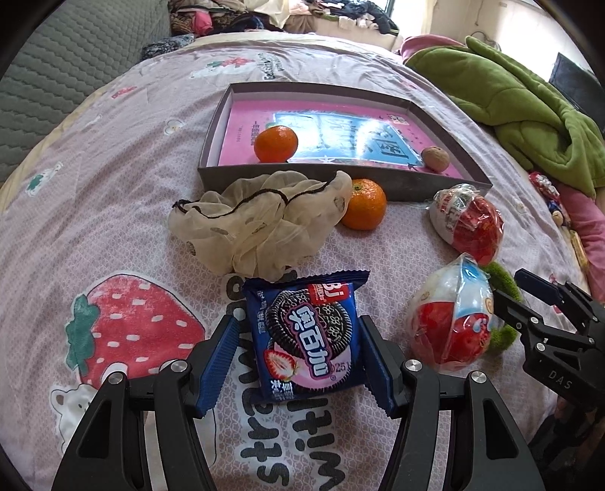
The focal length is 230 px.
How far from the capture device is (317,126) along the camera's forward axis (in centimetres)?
24.9

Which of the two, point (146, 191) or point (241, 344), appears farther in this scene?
point (146, 191)

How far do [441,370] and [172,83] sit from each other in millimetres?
574

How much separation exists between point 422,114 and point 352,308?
1.183 feet

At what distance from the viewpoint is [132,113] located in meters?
0.251

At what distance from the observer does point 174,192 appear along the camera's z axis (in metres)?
0.173

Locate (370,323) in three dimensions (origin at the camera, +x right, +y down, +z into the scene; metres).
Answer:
(0.035, 0.031, 0.107)

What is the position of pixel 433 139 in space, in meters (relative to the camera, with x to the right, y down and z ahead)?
(0.201, -0.180, 0.274)

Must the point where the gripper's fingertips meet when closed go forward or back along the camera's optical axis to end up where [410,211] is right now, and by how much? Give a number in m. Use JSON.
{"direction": "forward", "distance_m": 0.057}

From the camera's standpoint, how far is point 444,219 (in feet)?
0.509

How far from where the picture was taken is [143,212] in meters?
0.159

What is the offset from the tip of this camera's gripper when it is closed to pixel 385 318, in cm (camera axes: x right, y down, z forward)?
(5.3, 0.2, 0.2)

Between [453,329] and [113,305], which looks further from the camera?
[113,305]

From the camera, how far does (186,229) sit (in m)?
0.108

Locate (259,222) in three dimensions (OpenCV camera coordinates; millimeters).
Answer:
(-19, -18, 111)

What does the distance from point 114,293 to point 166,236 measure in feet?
0.186

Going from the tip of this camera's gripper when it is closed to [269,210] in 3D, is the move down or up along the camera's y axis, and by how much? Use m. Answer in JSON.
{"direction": "up", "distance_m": 0.059}

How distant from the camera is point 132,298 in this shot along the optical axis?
12.0 centimetres

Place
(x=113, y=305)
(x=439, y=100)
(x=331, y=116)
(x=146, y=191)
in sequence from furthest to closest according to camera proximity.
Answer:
1. (x=439, y=100)
2. (x=331, y=116)
3. (x=146, y=191)
4. (x=113, y=305)

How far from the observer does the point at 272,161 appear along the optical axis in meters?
0.184

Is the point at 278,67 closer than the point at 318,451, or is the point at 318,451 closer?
the point at 318,451

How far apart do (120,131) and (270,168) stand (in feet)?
0.896

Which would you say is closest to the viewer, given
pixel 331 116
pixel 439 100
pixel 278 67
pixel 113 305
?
pixel 113 305

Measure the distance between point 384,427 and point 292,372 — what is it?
0.070 metres

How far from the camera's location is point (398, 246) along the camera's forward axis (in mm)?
162

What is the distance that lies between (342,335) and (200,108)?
0.329 meters

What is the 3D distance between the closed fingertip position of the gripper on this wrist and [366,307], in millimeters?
41
